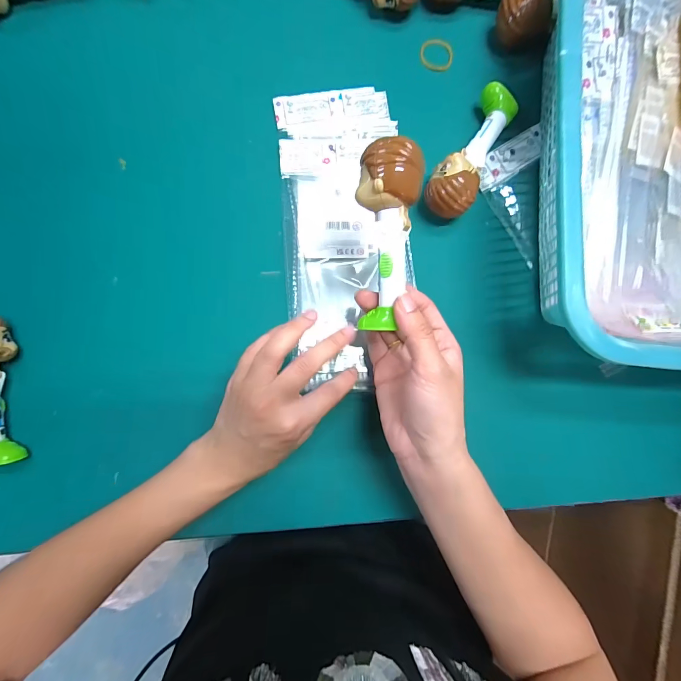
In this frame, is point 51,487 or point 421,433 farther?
point 51,487

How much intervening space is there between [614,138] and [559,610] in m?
0.371

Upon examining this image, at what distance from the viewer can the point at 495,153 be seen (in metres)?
0.328

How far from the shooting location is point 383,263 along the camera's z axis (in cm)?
23.1

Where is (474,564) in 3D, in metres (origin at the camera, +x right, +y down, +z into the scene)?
(0.098, 0.164, 0.248)

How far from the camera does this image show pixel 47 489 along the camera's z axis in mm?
303

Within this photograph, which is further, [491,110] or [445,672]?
[491,110]

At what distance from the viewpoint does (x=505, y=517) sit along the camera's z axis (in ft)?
0.802

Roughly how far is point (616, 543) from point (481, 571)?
0.914 feet

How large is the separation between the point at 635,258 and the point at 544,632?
0.296 metres

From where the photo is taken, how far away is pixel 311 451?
12.16 inches

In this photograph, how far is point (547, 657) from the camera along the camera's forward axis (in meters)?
0.241

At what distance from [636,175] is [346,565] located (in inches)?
17.44

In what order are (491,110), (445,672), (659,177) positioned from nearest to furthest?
(445,672)
(659,177)
(491,110)

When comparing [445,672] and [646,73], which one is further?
[646,73]

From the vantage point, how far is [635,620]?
363 mm

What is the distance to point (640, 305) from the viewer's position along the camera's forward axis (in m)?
0.281

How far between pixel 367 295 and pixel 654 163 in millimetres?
262

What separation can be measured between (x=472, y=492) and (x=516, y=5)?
1.349ft

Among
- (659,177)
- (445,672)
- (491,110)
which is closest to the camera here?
(445,672)

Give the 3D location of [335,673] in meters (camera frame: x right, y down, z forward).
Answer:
(-0.003, 0.202, 0.206)

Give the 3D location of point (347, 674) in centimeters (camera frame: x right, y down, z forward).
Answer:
(0.4, 20.2, 20.5)

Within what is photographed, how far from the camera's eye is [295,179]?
0.318 m
